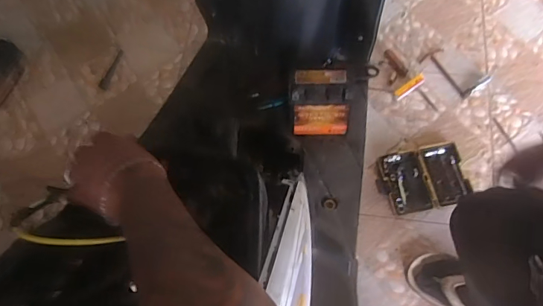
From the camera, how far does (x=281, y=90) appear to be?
0.858 m

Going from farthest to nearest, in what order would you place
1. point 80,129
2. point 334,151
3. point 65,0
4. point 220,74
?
point 65,0 → point 80,129 → point 220,74 → point 334,151

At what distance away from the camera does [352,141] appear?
0.795 metres

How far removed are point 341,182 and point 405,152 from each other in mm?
351

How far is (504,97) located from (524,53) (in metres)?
0.163

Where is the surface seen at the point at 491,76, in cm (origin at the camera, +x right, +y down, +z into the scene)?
(56.9, -19.8, 112.0)

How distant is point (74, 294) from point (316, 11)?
2.093ft

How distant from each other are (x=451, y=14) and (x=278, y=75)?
2.071 feet

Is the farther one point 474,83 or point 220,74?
point 474,83

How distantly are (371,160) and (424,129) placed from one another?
0.526ft

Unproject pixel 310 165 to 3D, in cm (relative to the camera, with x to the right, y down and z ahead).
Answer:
(7.0, 2.3, 76.9)

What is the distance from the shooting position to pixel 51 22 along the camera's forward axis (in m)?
1.217

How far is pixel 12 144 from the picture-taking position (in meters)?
1.083

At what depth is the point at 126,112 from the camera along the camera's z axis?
3.658ft

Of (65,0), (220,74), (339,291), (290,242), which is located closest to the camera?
(290,242)

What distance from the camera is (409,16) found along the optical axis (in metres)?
1.224

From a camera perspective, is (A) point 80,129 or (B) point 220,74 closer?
(B) point 220,74

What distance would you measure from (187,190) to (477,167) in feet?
2.517

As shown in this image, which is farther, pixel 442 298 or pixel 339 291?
pixel 442 298

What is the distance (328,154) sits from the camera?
782mm

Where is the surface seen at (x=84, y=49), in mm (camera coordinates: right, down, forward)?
(-505, -280, 1177)

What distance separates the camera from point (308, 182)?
73.3 centimetres

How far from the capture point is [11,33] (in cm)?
120.1
